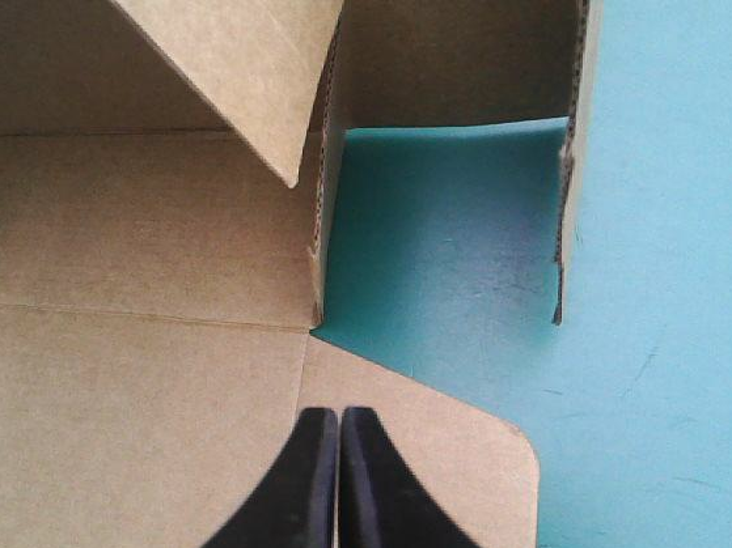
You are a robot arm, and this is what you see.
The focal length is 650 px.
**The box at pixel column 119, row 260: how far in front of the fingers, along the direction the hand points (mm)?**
roughly 195mm

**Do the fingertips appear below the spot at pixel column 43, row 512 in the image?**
no

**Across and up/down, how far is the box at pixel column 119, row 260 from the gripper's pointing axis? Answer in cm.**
left 10.4cm and down 2.8cm

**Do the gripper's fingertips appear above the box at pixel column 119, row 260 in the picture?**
no

